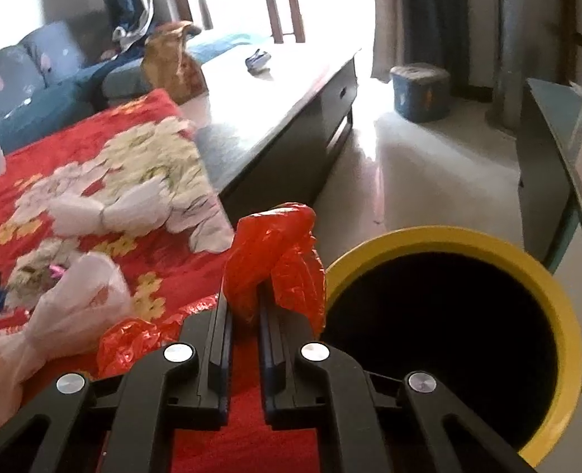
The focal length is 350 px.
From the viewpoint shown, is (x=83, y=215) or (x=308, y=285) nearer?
(x=308, y=285)

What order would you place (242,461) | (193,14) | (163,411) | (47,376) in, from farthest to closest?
(193,14) > (47,376) > (242,461) > (163,411)

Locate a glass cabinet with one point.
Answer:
(548, 162)

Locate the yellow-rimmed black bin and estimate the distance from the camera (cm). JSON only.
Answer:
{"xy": [454, 241], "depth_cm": 33.8}

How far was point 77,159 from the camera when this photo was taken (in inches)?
18.60

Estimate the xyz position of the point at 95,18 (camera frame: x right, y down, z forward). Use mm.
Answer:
(-1685, -1929, 2241)

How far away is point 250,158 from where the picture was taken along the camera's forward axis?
707mm

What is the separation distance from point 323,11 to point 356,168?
66.20 inches

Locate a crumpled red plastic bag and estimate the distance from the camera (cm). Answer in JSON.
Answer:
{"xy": [274, 257], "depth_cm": 10.6}

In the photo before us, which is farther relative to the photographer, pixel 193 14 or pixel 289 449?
pixel 193 14

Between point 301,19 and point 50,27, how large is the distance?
214.6 centimetres

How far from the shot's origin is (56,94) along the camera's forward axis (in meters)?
1.731

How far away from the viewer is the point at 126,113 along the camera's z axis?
584 millimetres

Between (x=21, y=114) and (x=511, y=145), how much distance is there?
273.7 centimetres

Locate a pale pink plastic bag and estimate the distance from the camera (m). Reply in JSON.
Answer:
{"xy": [56, 319], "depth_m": 0.191}

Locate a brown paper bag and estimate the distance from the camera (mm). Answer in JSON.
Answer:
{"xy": [174, 62], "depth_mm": 961}

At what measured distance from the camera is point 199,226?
0.301 meters

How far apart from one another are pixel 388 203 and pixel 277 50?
90.4 centimetres

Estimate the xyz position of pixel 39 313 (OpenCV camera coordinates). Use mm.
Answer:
(-170, 58, 188)

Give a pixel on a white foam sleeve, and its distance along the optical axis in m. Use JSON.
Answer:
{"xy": [112, 207], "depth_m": 0.304}

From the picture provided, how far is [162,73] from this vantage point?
0.964 metres

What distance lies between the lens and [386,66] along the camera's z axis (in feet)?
5.934

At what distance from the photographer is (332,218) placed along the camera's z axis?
3.927 feet
